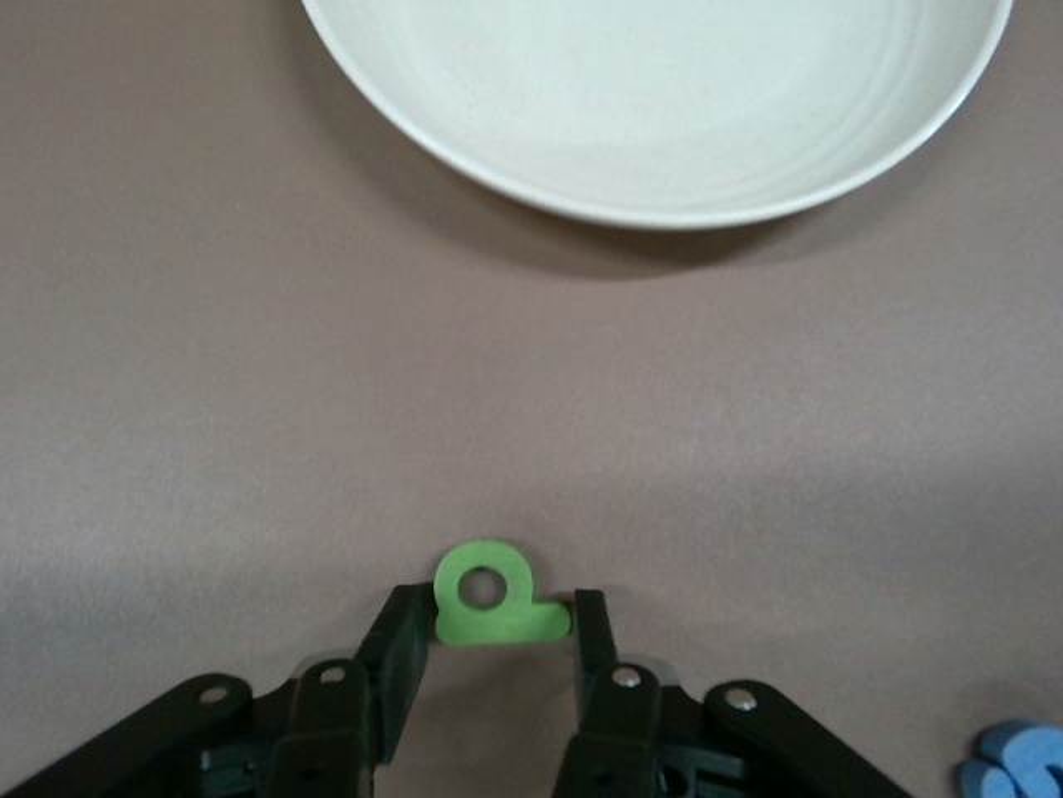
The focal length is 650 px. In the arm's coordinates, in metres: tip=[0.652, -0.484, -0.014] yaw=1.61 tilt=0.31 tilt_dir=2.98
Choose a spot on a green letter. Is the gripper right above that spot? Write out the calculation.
Green letter: pixel (490, 600)
Going straight down, the gripper lands at: (496, 649)
Error right in the image ~ -0.001 m
Error up in the image ~ 0.012 m
Image right, in the arm's axes = (cos(yaw), sin(yaw)) = (cos(1.61), sin(1.61)) = (-0.039, 0.999)
Image up, in the arm's axes = (-sin(yaw), cos(yaw)) = (-0.999, -0.039)
Move = error right * image right + error up * image up = -0.001 * (-0.039, 0.999) + 0.012 * (-0.999, -0.039) = (-0.012, -0.001) m
Goal = tip + move = (0.652, -0.484) + (-0.012, -0.001) = (0.640, -0.485) m
Length of the move = sqrt((-0.012)**2 + (-0.001)**2) = 0.012 m
Lined up (within 0.02 m)? 0.012 < 0.02, so yes
